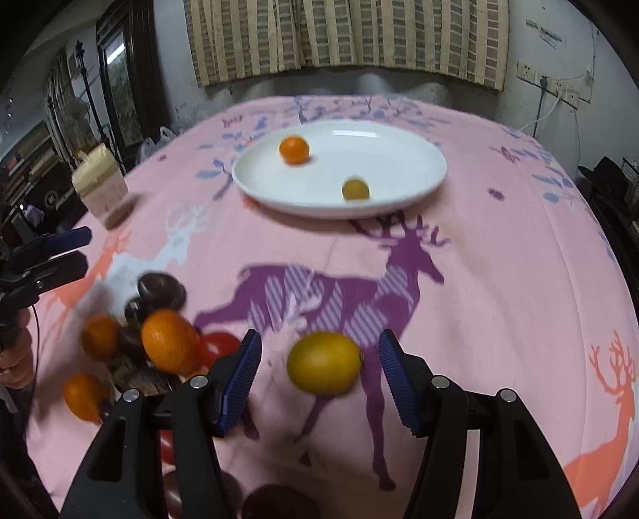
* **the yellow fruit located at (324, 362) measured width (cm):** 4
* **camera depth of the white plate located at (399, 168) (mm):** 279
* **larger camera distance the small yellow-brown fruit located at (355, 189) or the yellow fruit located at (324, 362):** small yellow-brown fruit
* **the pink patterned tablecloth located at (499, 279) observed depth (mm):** 168
